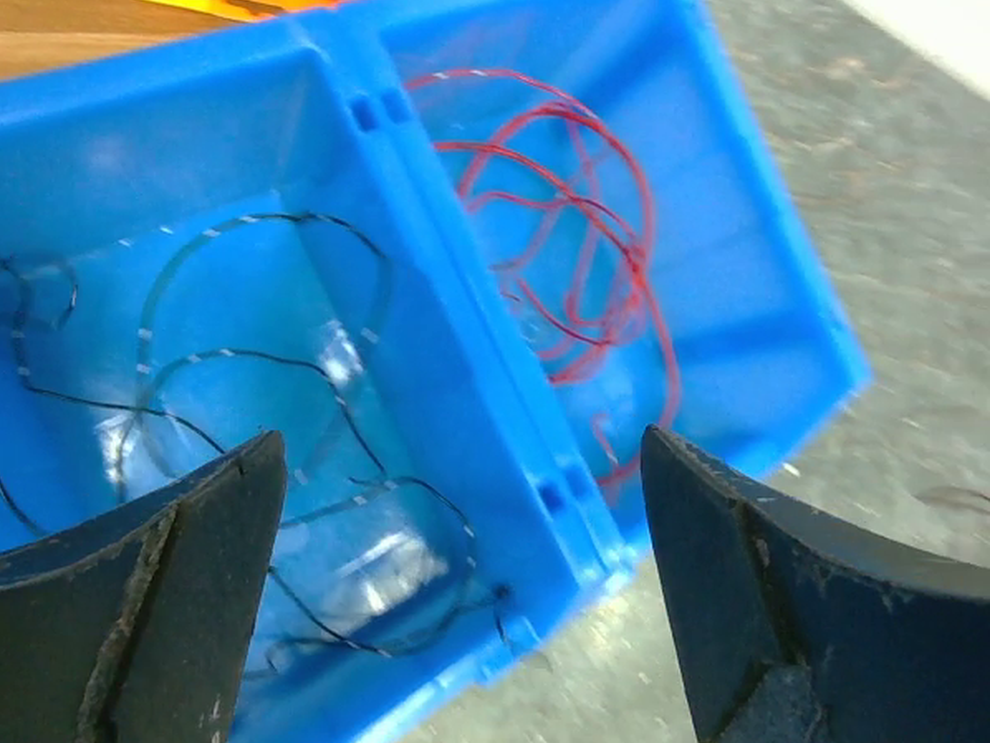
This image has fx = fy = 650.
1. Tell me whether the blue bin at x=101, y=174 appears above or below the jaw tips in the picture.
above
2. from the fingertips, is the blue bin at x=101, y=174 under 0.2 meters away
yes
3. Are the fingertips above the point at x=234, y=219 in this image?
no
